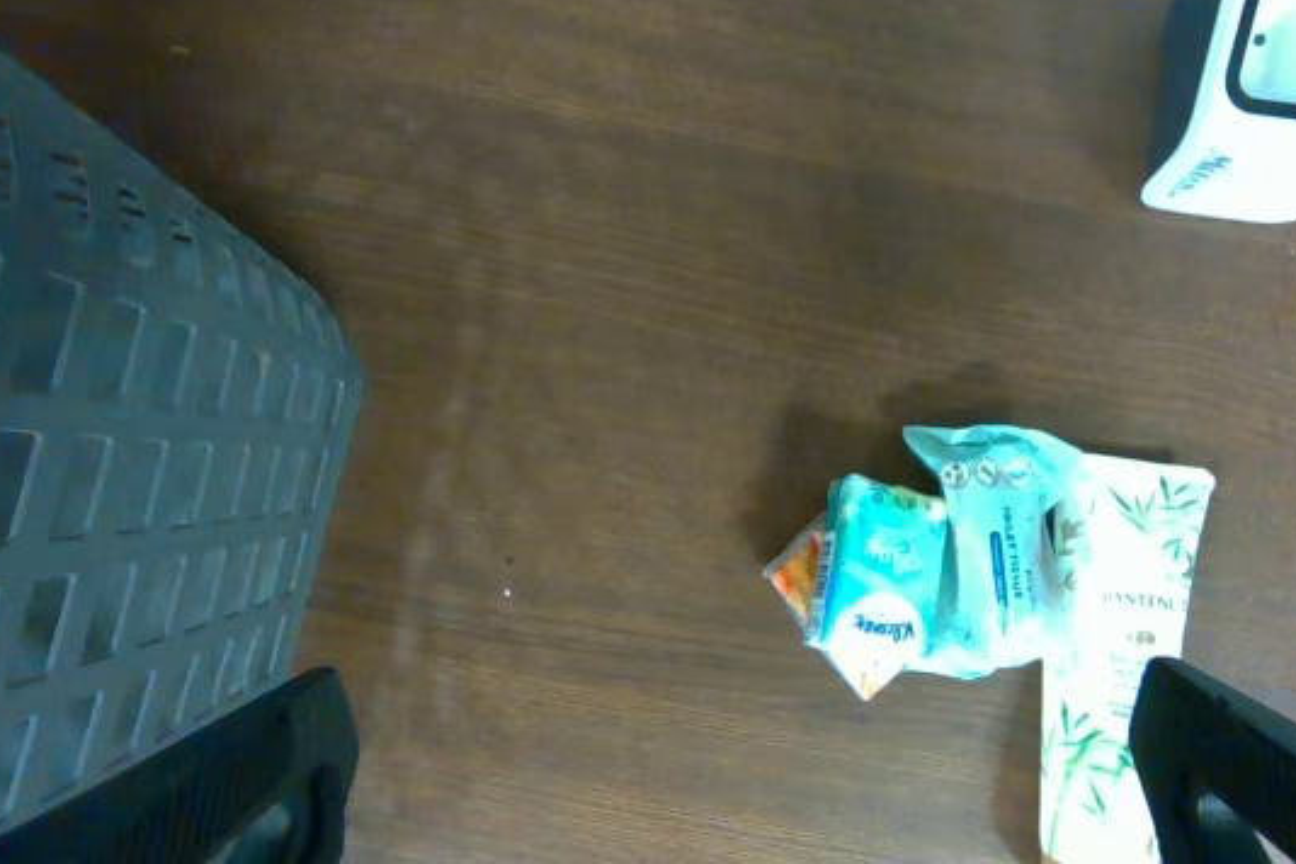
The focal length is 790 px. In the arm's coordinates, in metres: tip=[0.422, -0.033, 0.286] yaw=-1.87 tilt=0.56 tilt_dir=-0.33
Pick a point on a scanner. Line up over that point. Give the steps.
Scanner: at (1285, 88)
Spot straight below the gripper: (731, 560)
Offset right in the picture: about 0.240 m
Offset up in the picture: about 0.211 m
Picture right, in the arm's axes = (cos(yaw), sin(yaw)) = (cos(-1.87), sin(-1.87)) = (-0.295, -0.956)
Picture up, in the arm's axes = (-sin(yaw), cos(yaw)) = (0.956, -0.295)
Move = offset right * picture right + offset up * picture up = 0.240 * (-0.295, -0.956) + 0.211 * (0.956, -0.295) = (0.131, -0.292) m
Goal = tip + move = (0.422, -0.033) + (0.131, -0.292) = (0.553, -0.325) m
Distance to move = sqrt(0.131^2 + (-0.292)^2) = 0.320 m
Already lined up (within 0.02 m)? 0.320 >= 0.02, so no
